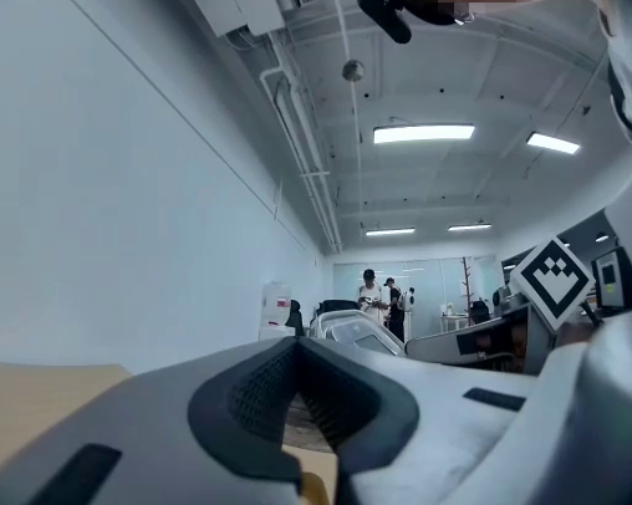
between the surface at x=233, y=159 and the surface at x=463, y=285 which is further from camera the surface at x=463, y=285
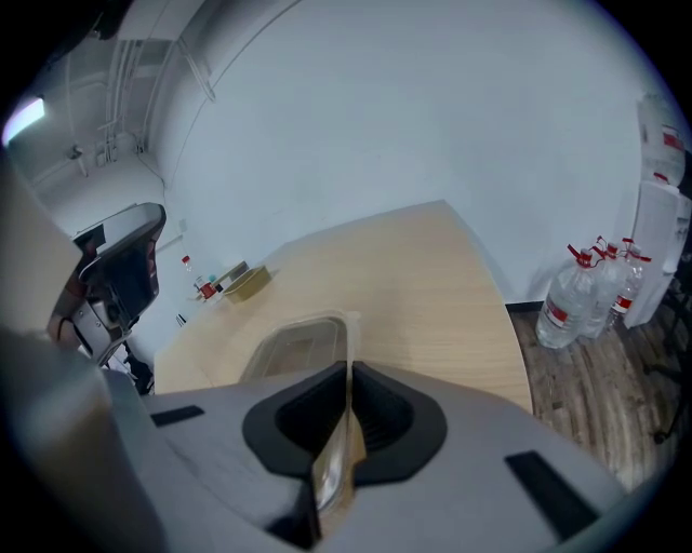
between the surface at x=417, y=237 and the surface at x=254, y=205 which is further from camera the surface at x=254, y=205
